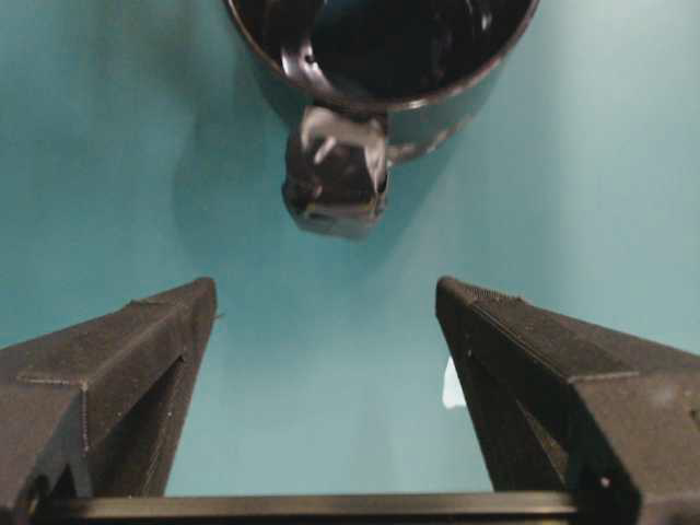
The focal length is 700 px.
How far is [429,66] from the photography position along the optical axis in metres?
0.203

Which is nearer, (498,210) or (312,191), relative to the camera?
(312,191)

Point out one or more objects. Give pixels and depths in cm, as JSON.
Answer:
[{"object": "small looped handle", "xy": [334, 182], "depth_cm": 14.3}]

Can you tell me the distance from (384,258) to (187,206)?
6.2 centimetres

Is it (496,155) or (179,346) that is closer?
(179,346)

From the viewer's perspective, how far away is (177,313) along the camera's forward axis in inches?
5.26

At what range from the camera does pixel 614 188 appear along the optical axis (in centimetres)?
20.7

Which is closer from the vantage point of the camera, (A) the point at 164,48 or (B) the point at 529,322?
(B) the point at 529,322

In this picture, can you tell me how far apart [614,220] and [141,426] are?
147mm

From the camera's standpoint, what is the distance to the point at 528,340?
0.375ft

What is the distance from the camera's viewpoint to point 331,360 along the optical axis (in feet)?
0.674

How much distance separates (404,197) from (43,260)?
4.37 inches

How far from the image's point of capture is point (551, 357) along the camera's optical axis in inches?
4.18

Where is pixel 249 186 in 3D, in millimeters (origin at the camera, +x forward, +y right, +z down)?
(211, -27, -22)

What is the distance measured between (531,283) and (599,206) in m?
0.031

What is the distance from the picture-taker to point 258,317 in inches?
8.16

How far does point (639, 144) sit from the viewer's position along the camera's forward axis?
20.8 cm

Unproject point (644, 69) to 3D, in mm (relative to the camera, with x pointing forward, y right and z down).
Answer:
(210, 93, -57)
